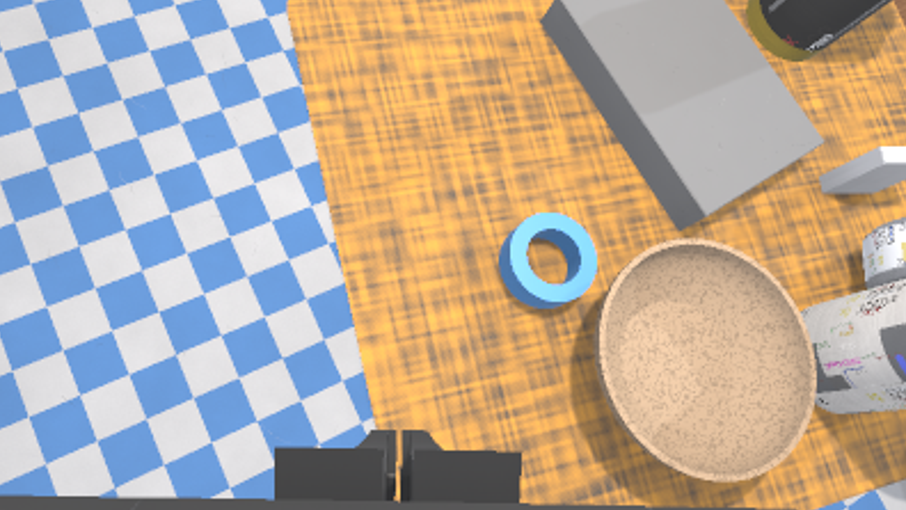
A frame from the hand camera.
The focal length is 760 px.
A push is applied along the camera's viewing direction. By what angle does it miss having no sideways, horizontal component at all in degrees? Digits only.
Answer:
22
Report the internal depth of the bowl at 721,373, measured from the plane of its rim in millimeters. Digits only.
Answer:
33
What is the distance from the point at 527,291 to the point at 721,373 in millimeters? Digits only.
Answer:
125
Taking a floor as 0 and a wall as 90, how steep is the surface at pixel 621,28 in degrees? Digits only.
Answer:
0
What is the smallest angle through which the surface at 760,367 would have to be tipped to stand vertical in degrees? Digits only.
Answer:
49
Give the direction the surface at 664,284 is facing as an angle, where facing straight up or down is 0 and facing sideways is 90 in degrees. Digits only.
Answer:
38
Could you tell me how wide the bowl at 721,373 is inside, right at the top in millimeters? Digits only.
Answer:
120
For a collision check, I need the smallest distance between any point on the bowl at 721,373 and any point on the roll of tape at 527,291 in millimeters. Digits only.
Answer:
11
